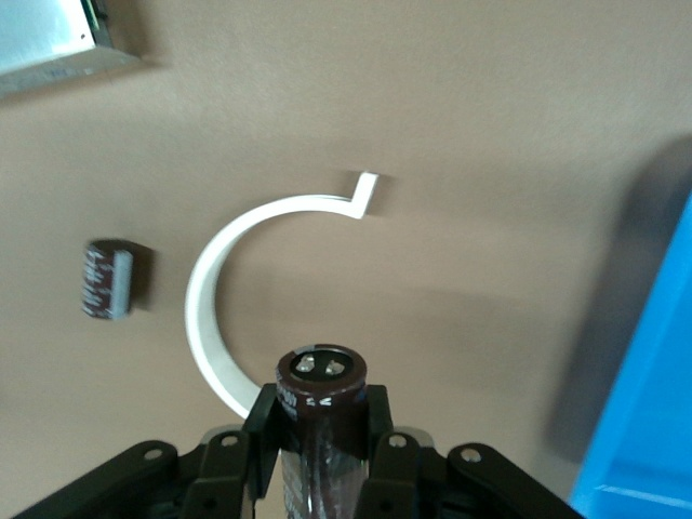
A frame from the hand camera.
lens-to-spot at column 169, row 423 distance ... 32.0 centimeters
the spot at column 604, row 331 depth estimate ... 25.9 centimeters
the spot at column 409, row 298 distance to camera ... 26.7 centimeters
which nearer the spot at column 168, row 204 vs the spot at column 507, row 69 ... The spot at column 507, row 69
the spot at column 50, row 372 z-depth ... 32.0 centimeters
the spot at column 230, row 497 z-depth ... 8.7 centimeters
